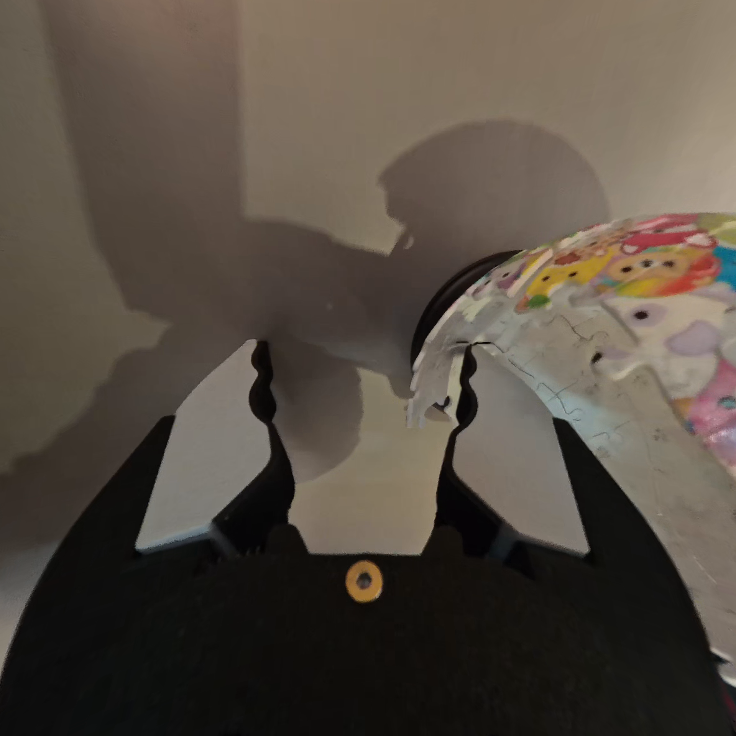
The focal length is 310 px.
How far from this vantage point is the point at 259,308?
0.132 metres

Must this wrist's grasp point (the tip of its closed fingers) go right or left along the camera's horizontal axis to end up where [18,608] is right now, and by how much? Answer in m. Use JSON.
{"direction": "left", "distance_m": 0.230}

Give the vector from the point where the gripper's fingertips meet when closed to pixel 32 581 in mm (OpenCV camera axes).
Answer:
(-210, 144, 51)

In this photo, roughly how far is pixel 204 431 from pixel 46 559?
0.209 meters

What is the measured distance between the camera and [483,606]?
4.7 centimetres

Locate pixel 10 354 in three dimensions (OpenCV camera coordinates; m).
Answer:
(-0.146, -0.005, 0.126)

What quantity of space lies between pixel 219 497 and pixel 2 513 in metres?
0.198

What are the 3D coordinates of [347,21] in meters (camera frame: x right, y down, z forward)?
(-0.006, -0.105, 0.094)

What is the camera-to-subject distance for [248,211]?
114mm

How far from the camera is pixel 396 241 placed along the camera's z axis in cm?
12.6

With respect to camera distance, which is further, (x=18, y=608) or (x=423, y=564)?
(x=18, y=608)

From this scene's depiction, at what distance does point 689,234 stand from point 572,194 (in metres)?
0.084

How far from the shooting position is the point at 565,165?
0.122 metres

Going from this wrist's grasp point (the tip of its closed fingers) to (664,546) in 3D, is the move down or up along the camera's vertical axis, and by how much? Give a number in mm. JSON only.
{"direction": "down", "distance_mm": 44}

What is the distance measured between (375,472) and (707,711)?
0.156 metres

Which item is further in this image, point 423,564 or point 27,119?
point 27,119

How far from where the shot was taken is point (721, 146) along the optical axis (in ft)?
0.412

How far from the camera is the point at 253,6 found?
0.293ft

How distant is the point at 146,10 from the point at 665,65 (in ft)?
0.558

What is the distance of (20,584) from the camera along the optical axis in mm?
193

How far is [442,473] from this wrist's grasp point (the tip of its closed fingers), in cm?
7.9

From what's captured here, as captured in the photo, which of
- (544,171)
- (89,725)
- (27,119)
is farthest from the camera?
(544,171)

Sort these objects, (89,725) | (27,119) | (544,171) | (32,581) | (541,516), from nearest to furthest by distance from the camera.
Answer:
(89,725) → (541,516) → (27,119) → (544,171) → (32,581)

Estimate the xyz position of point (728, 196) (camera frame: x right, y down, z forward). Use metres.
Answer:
(0.159, -0.076, 0.136)

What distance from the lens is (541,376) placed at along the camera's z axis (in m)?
0.083

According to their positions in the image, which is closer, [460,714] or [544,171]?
[460,714]

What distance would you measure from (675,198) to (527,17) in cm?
9.7
